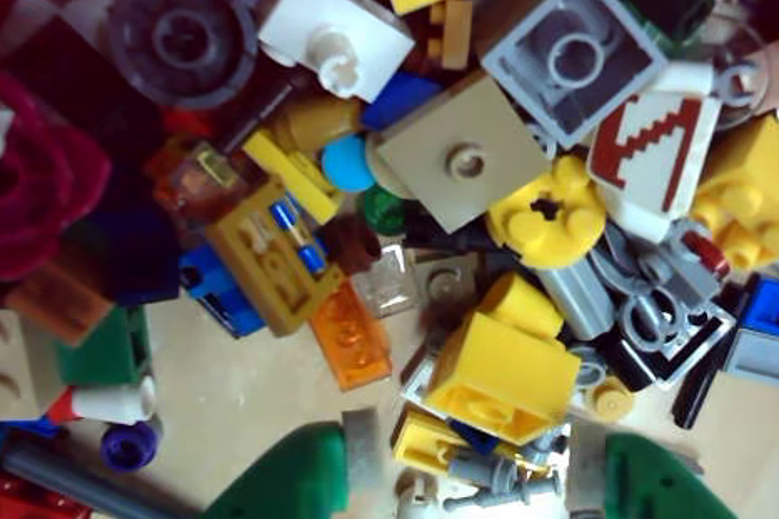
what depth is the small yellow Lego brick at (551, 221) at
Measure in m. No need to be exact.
0.09 m
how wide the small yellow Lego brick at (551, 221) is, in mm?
15 mm
